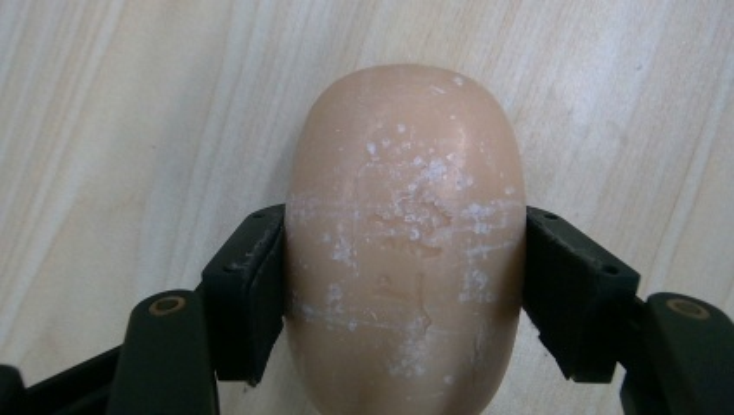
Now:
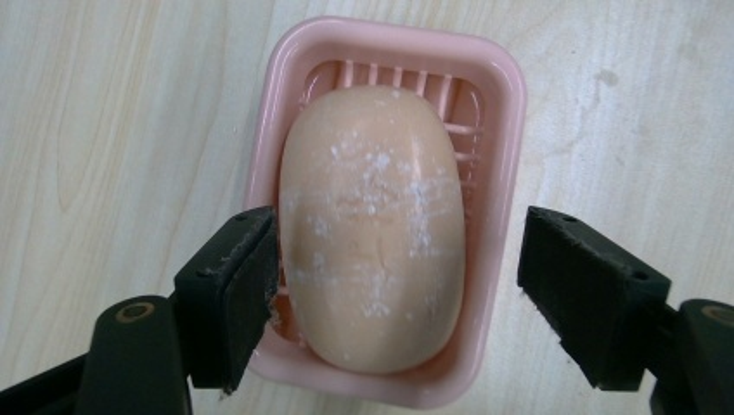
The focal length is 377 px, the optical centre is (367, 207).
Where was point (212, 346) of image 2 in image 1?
on the gripper
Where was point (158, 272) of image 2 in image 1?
out of view
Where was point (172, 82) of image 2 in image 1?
out of view
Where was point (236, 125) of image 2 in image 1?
out of view
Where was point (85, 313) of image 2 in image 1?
out of view
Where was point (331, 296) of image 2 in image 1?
moved
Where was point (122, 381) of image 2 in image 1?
on the gripper
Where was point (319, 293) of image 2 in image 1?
moved
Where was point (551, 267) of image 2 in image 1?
on the gripper
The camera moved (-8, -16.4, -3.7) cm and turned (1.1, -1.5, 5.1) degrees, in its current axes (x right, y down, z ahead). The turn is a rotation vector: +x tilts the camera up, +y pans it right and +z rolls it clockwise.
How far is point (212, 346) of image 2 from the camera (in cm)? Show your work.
Same point in image 1: it moves with the camera, so can't triangulate
Estimated depth ~ 6.8 cm
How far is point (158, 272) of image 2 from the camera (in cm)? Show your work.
Same point in image 1: out of view, so can't triangulate
Estimated depth ~ 15.8 cm
